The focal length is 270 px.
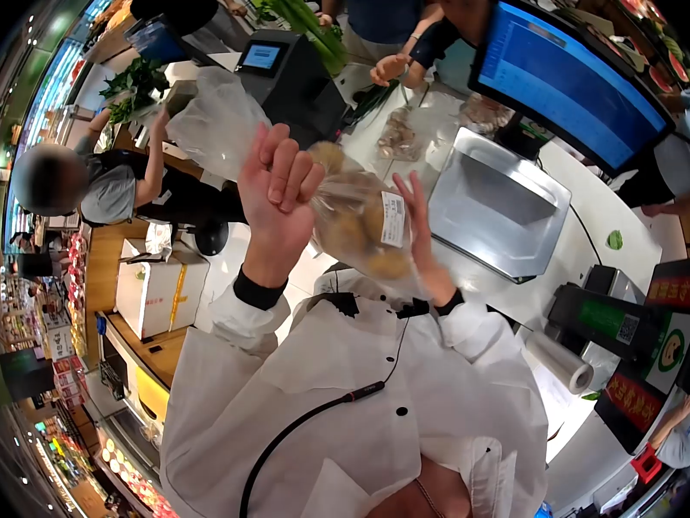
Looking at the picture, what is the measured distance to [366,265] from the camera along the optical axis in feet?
0.98

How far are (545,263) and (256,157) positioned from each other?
67.7 cm

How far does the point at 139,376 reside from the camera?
3.606 feet

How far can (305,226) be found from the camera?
25.7cm

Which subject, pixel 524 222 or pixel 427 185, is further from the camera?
pixel 427 185

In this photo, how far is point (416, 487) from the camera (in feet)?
0.50

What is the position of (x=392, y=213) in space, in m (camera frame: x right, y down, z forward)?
(0.050, -0.047, 0.273)

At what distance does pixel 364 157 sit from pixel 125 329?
1.95 meters

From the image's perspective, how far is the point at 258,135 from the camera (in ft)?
0.74

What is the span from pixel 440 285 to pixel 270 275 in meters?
0.27

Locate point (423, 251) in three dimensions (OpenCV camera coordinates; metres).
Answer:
(0.104, -0.011, 0.344)

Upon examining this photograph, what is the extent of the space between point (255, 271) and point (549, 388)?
974 millimetres

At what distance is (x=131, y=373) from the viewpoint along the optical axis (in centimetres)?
113.5

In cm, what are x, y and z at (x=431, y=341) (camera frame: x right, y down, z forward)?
(15.8, 14.9, 45.1)

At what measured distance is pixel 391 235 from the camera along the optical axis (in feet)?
0.88

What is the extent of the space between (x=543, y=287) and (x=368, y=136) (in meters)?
0.74

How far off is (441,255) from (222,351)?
645 mm

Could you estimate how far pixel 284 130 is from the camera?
228 mm

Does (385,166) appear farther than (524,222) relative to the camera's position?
Yes

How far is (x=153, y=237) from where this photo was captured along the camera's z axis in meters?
1.37
